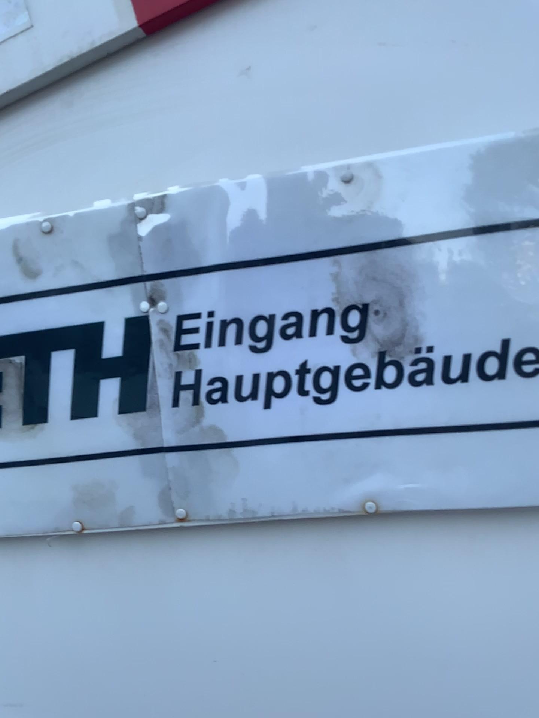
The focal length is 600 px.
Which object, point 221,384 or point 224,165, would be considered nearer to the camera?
point 221,384

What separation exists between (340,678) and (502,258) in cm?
40

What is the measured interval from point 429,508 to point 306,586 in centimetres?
14

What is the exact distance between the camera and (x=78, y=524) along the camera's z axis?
585mm

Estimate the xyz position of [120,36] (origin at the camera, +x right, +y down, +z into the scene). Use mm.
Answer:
(-144, -308, 582)

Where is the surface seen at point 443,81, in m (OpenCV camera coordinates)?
(0.16, -0.25, 0.54)

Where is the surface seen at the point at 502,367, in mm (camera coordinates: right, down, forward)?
(194, 13, 494)

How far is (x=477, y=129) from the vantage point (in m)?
0.54

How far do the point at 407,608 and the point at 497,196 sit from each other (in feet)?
1.21

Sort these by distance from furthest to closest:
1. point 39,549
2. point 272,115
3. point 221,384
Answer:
point 39,549
point 272,115
point 221,384

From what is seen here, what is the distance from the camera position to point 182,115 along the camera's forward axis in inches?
23.1

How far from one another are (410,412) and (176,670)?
1.11 ft

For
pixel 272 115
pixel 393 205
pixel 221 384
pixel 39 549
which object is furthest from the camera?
pixel 39 549

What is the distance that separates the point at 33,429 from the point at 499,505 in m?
0.44

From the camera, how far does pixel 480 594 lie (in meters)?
0.53

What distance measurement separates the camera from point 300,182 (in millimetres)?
522

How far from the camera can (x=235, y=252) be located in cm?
53

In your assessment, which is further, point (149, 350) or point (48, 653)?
point (48, 653)

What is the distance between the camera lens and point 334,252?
515 mm

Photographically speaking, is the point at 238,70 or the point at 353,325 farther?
the point at 238,70

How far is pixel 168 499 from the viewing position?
1.82 feet

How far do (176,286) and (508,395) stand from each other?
0.30 metres

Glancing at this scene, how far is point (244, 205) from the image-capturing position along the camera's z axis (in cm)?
52
